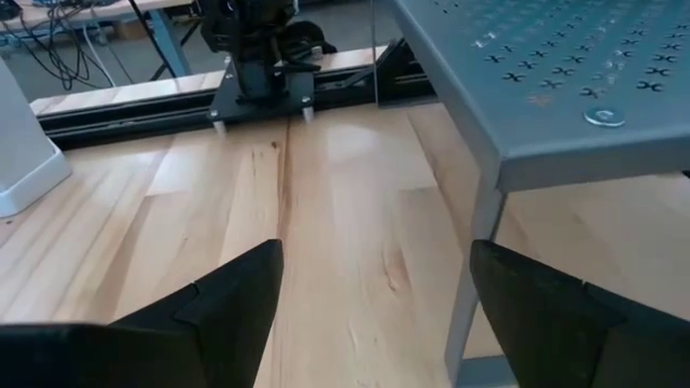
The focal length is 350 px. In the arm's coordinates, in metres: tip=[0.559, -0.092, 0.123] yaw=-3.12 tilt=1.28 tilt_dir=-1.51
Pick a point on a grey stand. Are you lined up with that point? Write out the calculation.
Grey stand: pixel (561, 87)
Where the gripper would land if lowered straight down: below the image
Offset right in the image ≈ 0.060 m
Offset up in the image ≈ 0.029 m
Image right, in the arm's axes = (cos(yaw), sin(yaw)) = (cos(-3.12), sin(-3.12)) = (-1.000, -0.022)
Image up, in the arm's axes = (-sin(yaw), cos(yaw)) = (0.022, -1.000)
Move = offset right × image right + offset up × image up = 0.060 × (-1.000, -0.022) + 0.029 × (0.022, -1.000) = (-0.059, -0.030) m
Goal = tip + move = (0.559, -0.092) + (-0.059, -0.030) = (0.500, -0.122) m
Distance to move = √((-0.059)² + (-0.030)²) = 0.066 m
Lined up (within 0.02 m)? 0.066 ≥ 0.02, so no
